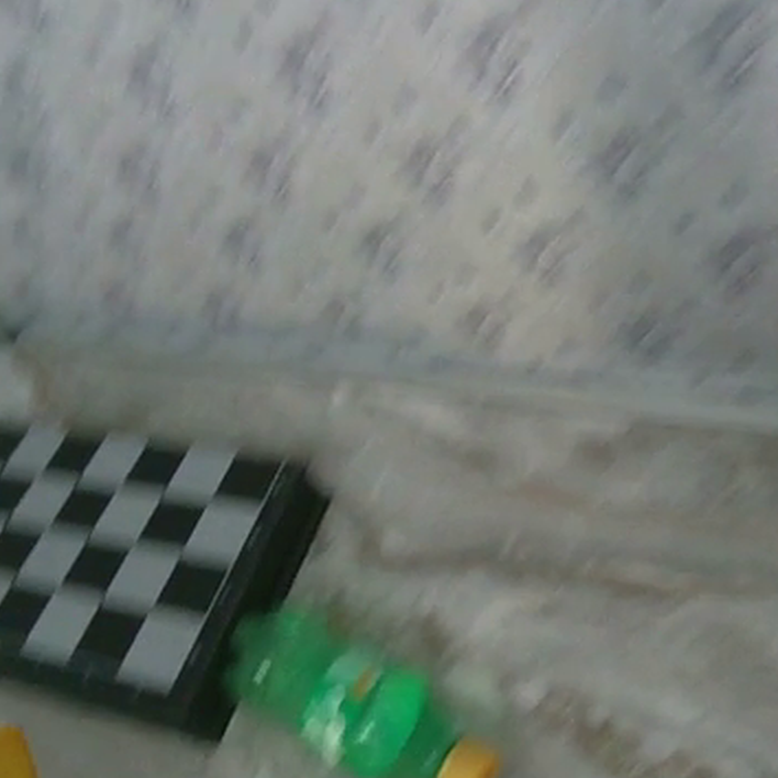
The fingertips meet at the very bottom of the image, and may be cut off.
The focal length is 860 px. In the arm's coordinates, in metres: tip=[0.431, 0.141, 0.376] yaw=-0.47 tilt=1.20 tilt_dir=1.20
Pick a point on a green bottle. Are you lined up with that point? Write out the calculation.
Green bottle: at (365, 710)
Where the gripper would land, going straight down: below the image
Offset right in the image ≈ -0.125 m
Offset up in the image ≈ 0.149 m
Image right, in the arm's axes = (cos(yaw), sin(yaw)) = (cos(-0.47), sin(-0.47)) = (0.892, -0.453)
Image up, in the arm's axes = (-sin(yaw), cos(yaw)) = (0.453, 0.892)
Move = offset right × image right + offset up × image up = -0.125 × (0.892, -0.453) + 0.149 × (0.453, 0.892) = (-0.044, 0.190) m
Goal = tip + move = (0.431, 0.141) + (-0.044, 0.190) = (0.387, 0.331) m
Distance to move = √((-0.044)² + 0.190²) = 0.195 m
Lined up (within 0.02 m)? 0.195 ≥ 0.02, so no
